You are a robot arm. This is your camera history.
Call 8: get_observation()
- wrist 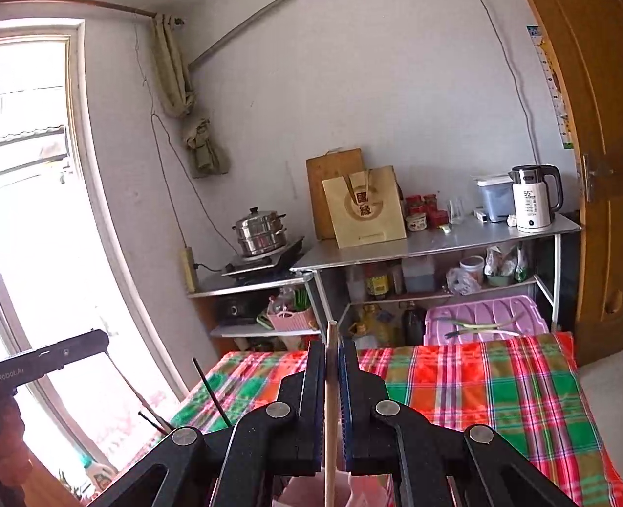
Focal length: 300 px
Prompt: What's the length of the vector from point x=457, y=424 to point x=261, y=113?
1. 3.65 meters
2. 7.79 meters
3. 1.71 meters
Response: 3.

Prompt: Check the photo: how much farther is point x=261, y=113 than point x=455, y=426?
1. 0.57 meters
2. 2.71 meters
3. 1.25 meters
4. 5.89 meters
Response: 3.

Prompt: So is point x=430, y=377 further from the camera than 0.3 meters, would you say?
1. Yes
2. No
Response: 1.

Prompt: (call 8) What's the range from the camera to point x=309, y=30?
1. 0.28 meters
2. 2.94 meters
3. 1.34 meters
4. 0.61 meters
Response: 3.

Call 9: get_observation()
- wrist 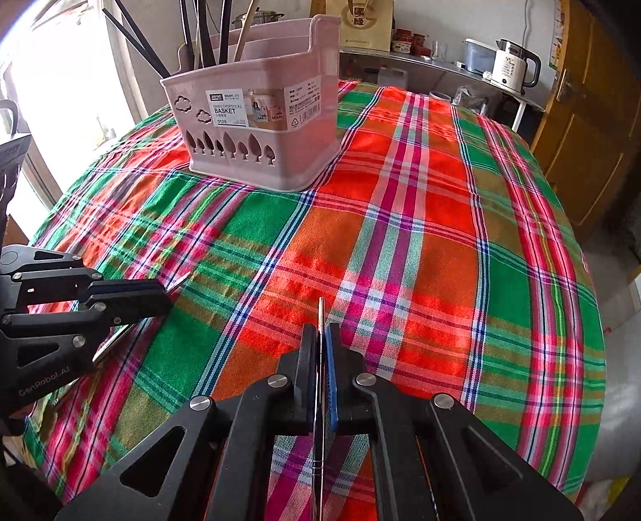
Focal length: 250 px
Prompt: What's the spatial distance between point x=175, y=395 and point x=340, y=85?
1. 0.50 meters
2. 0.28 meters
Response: 1.

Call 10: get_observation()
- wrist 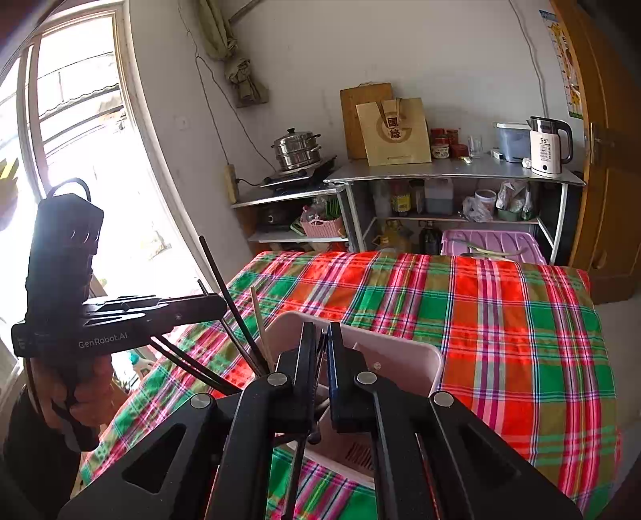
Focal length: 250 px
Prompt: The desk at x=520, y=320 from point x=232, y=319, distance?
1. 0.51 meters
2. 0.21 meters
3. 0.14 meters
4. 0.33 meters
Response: 1.

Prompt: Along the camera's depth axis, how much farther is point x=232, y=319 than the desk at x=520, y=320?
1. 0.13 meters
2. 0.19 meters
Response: 2.

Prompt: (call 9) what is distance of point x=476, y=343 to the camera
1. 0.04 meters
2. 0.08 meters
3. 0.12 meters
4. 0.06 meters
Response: 3.

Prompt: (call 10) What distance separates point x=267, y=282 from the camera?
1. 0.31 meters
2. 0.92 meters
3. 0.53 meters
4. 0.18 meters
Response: 3.

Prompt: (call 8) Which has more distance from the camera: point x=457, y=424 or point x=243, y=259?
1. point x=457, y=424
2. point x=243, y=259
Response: 2.

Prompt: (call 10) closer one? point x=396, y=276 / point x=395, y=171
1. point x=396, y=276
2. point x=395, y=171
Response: 1.

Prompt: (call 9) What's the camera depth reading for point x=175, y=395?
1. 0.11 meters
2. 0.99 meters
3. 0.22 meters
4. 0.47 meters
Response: 1.

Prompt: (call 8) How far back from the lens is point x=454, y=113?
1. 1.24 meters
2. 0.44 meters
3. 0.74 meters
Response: 1.

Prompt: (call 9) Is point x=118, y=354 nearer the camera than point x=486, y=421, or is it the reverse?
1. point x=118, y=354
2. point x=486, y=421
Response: 2.

